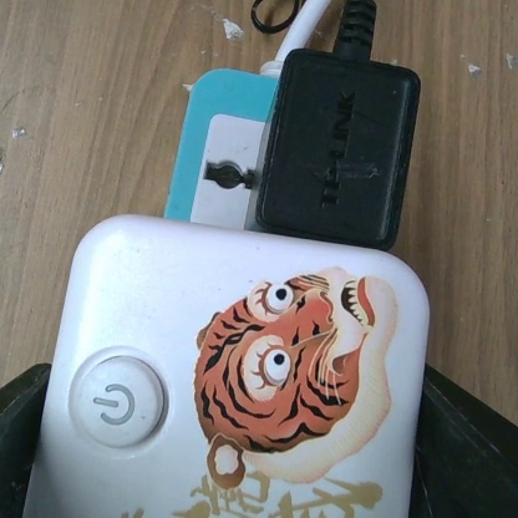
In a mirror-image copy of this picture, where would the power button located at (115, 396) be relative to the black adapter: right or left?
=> Right.
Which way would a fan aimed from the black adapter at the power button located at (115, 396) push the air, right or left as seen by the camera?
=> Left.
